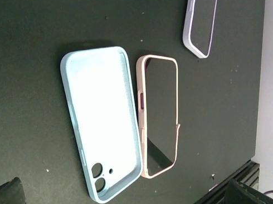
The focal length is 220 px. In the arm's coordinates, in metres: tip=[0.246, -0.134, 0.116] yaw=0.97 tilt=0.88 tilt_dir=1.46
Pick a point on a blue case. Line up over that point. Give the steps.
Blue case: at (103, 122)
Where the gripper would land: (24, 153)
Error right in the picture ≈ 0.080 m
Error up in the picture ≈ 0.020 m
Picture right, in the arm's axes = (cos(yaw), sin(yaw)) = (cos(0.97), sin(0.97)) = (0.565, 0.825)
Picture up, in the arm's axes = (-sin(yaw), cos(yaw)) = (-0.825, 0.565)
Move = error right × picture right + error up × picture up = 0.080 × (0.565, 0.825) + 0.020 × (-0.825, 0.565) = (0.029, 0.077) m
Goal = tip + move = (0.246, -0.134) + (0.029, 0.077) = (0.275, -0.057) m
Distance to move = √(0.029² + 0.077²) = 0.082 m
Lined up before moving (within 0.02 m)? 0.082 ≥ 0.02, so no
